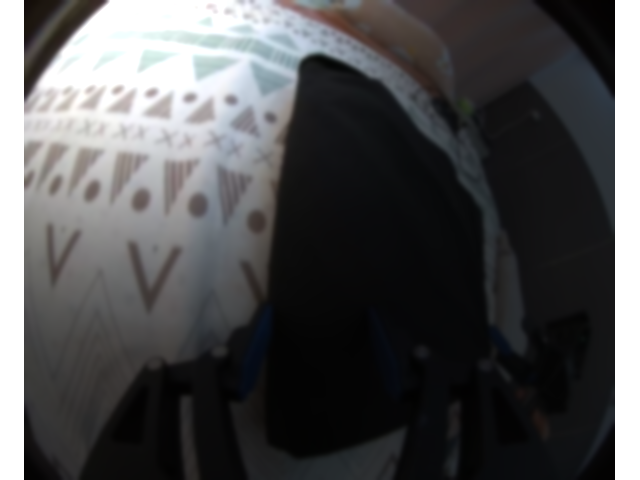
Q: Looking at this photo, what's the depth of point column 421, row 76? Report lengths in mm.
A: 579 millimetres
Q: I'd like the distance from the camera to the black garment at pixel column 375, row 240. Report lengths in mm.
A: 143 millimetres
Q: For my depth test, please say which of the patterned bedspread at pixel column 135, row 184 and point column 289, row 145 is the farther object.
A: point column 289, row 145
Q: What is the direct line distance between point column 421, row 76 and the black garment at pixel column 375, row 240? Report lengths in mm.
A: 836 millimetres
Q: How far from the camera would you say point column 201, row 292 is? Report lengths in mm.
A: 122 millimetres
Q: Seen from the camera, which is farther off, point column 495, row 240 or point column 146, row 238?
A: point column 495, row 240
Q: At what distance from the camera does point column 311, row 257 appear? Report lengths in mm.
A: 128 millimetres
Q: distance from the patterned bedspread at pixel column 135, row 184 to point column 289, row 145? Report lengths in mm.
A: 115 millimetres
